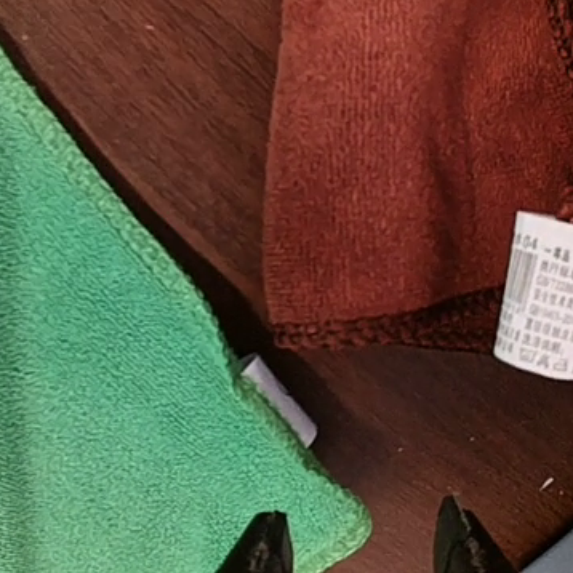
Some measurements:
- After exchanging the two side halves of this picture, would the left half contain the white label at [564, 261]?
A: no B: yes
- B
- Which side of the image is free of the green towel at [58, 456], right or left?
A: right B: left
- A
